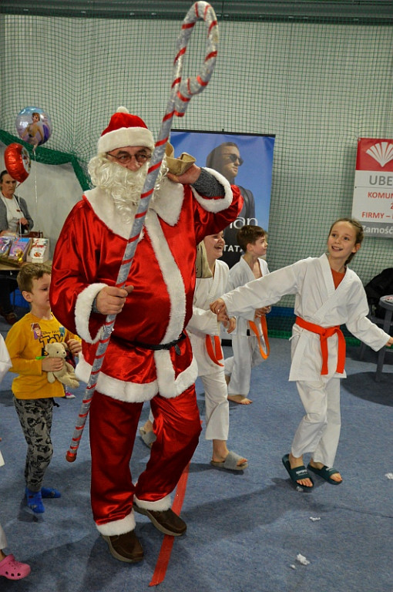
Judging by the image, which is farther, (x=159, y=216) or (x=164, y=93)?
(x=164, y=93)

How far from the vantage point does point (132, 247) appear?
207cm

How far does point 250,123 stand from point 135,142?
4909 millimetres

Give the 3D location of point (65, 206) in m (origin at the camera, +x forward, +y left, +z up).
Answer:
(7.12, 1.60, 1.09)

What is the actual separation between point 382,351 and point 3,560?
3.80m

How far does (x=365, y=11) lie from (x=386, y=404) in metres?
4.53

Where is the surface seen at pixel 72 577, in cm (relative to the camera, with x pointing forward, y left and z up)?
(250, 53, -120)

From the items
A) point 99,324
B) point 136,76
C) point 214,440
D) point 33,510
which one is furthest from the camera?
point 136,76

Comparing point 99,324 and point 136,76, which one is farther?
point 136,76

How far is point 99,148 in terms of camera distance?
2.52 m

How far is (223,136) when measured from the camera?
634 centimetres

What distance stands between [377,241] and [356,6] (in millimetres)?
2678

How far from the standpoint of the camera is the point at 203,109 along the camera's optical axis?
23.1ft

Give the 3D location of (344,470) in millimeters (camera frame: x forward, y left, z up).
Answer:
(3609, -915, -1076)

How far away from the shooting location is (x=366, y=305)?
3432 millimetres

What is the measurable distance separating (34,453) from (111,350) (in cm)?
74

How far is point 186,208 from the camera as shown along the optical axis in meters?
2.62

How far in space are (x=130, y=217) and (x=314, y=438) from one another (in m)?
1.78

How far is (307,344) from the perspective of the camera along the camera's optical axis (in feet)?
11.0

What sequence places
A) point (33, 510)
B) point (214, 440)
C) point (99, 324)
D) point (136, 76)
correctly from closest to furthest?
point (99, 324) → point (33, 510) → point (214, 440) → point (136, 76)

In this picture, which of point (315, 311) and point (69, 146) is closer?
point (315, 311)

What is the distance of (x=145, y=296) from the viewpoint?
240cm

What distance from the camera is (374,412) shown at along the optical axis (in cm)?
458
